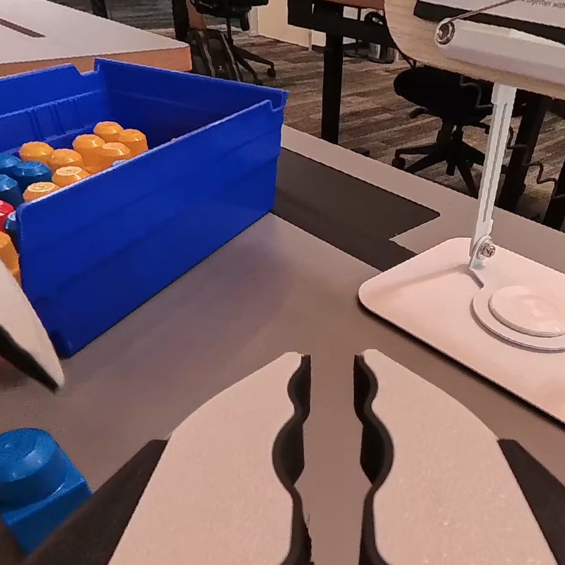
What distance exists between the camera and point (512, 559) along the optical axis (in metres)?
0.061

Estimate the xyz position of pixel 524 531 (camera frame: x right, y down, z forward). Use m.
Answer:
(0.037, 0.038, 0.066)

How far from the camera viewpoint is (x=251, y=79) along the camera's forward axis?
4252 mm

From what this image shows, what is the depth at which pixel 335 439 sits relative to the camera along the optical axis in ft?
0.858

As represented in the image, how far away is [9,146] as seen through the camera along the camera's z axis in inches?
19.16

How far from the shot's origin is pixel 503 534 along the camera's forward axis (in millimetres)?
66

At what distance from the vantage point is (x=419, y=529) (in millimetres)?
68

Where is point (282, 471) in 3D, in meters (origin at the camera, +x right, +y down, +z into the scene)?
(0.000, 0.035, 0.085)

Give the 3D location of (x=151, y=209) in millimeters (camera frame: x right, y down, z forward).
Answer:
(-83, -42, 353)

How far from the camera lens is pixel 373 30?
79.13 inches

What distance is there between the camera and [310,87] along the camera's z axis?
420.8 centimetres

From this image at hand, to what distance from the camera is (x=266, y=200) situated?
0.503 m
